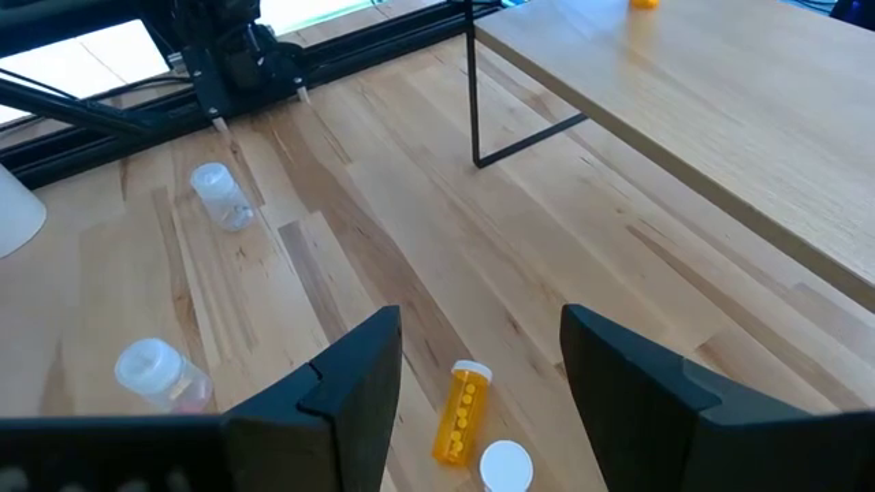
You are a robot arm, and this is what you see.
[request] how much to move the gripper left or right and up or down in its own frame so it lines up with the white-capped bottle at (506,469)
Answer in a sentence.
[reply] To line the gripper up with the white-capped bottle at (506,469) in its own frame, it should move 1.9 cm to the right and 12.6 cm down.
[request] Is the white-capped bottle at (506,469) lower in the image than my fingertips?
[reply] Yes.
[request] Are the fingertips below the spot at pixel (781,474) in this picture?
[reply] No.
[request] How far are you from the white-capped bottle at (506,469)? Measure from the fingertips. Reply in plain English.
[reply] Straight-line range from the fingertips to the white-capped bottle at (506,469): 14.7 cm.
